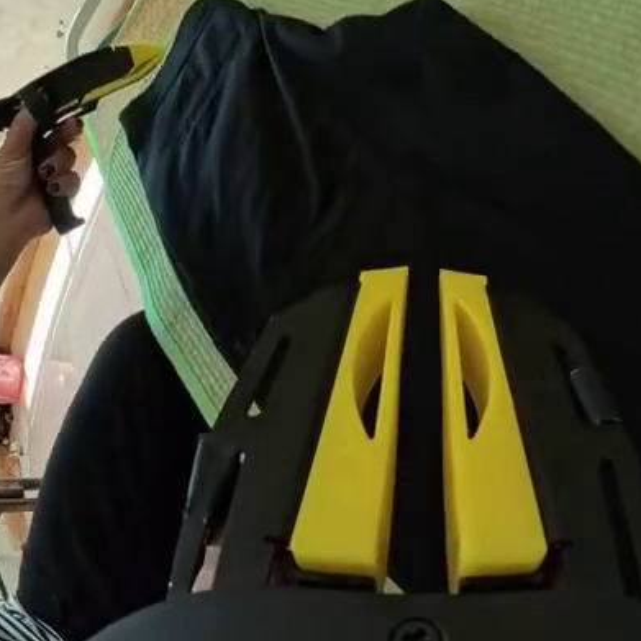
(1) For this image, determine the depth of the spot at pixel (59, 372). (in meters)
Solution: 2.821 metres
(2) Quick one: the spot at pixel (25, 312) or the spot at pixel (561, 71), which is farther out from the camera?
Solution: The spot at pixel (25, 312)
(3) Let me know how far beyond the spot at pixel (622, 69) the spot at pixel (179, 172) sits along the viewing direction. (in meters)
Solution: 0.226 metres
(4) Need to know the nearer one: the spot at pixel (274, 533) or the spot at pixel (523, 12).
Solution: The spot at pixel (274, 533)
(5) Checking: how far is the spot at pixel (179, 172) from the spot at pixel (523, 12)? (in meters)
Solution: 0.321 metres
